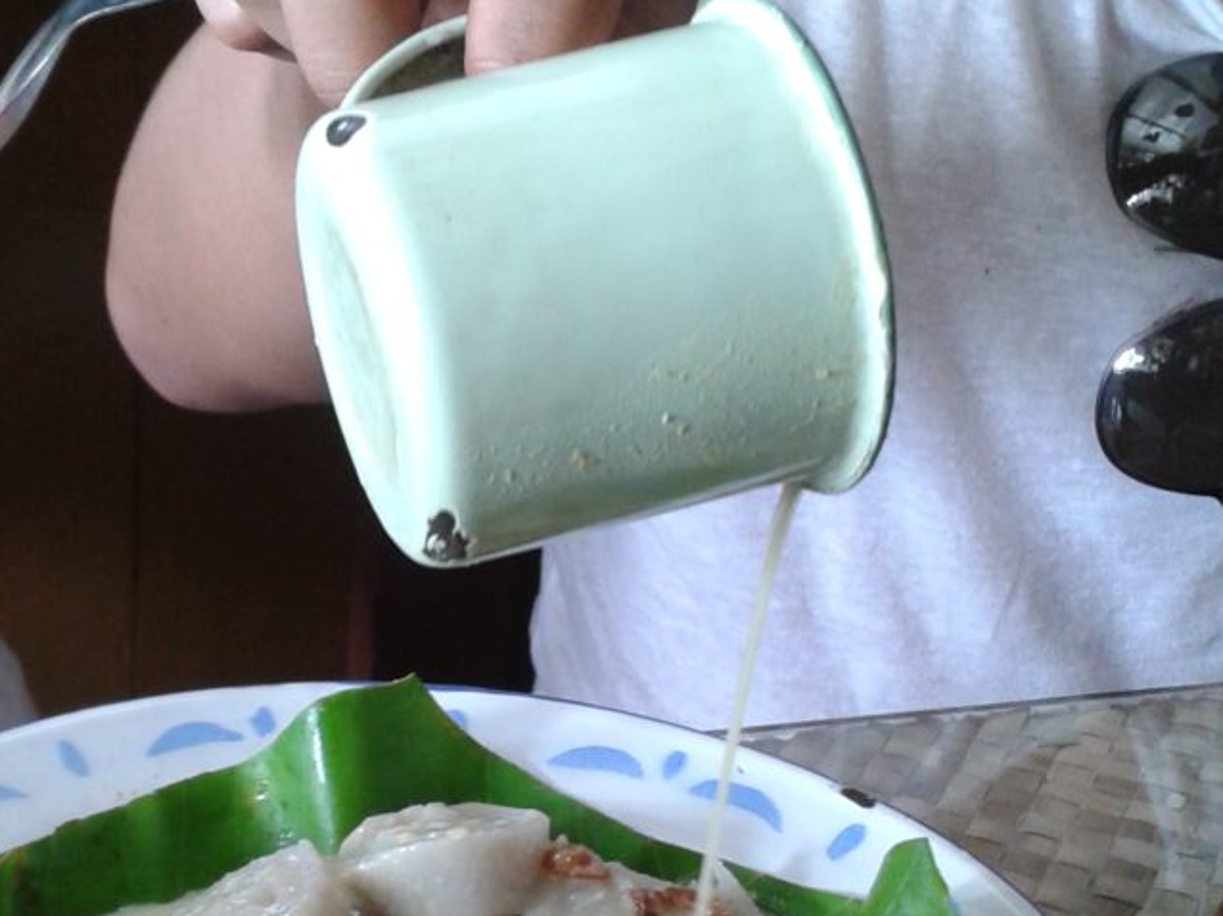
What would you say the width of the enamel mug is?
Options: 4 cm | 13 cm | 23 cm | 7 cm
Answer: 7 cm
